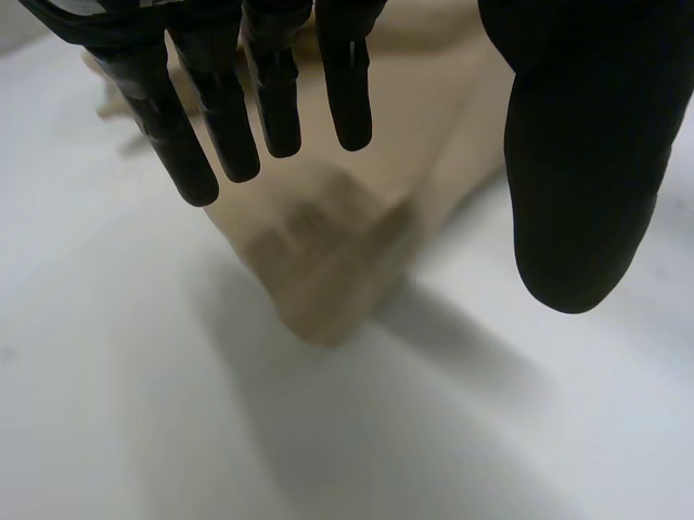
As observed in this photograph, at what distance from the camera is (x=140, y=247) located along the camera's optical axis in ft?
1.164

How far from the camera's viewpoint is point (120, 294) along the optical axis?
0.332 metres

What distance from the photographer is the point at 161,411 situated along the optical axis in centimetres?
28.1

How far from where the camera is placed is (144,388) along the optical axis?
0.952ft

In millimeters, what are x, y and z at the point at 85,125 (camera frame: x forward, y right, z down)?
(447, -278, -147)

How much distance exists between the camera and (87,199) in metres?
0.388

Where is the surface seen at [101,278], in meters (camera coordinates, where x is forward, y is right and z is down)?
(0.339, -0.198, 0.012)

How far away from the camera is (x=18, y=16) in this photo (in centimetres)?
58.0

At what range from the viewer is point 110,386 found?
29.4 centimetres

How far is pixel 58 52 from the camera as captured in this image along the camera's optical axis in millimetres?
566

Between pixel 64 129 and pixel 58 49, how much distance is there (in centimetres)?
22.3

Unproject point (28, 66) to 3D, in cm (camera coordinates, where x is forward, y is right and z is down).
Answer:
(55.8, -42.2, -26.1)

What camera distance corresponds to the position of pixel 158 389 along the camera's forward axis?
0.288 meters
